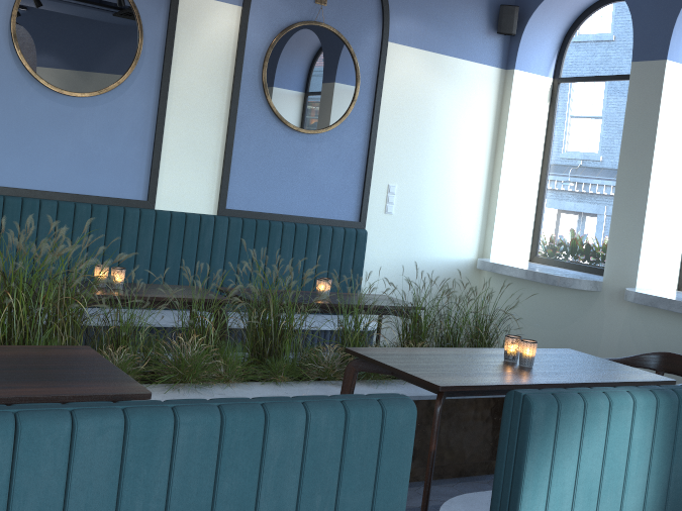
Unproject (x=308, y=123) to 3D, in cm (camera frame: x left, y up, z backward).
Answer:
(25, 102, -687)

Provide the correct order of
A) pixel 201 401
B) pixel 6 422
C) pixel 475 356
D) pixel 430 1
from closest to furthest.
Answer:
1. pixel 6 422
2. pixel 201 401
3. pixel 475 356
4. pixel 430 1

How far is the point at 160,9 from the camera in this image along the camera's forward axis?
242 inches

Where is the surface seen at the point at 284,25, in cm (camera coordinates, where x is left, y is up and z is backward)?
(42, 172, -666)

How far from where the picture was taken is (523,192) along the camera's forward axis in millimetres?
8008

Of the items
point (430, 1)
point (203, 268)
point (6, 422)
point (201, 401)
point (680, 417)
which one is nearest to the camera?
point (6, 422)

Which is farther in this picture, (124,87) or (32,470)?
(124,87)

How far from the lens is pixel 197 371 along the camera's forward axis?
162 inches

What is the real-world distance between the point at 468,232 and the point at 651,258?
175cm

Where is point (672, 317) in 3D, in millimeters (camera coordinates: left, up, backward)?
(-2328, -436, -6255)

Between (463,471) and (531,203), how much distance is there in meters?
3.76

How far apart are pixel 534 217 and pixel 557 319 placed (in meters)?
1.27

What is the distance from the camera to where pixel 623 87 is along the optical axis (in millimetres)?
7353

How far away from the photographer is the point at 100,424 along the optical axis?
6.15 ft

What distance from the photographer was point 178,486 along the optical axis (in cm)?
198

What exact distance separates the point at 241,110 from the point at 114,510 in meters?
4.93

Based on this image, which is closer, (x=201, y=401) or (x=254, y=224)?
(x=201, y=401)

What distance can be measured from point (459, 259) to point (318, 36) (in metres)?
2.33

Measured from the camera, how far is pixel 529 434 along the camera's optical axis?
2.54 metres

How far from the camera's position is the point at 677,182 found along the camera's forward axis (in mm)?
6636

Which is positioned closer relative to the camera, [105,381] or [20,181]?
[105,381]

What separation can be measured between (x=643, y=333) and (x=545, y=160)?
217 centimetres

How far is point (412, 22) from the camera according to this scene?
7265 mm
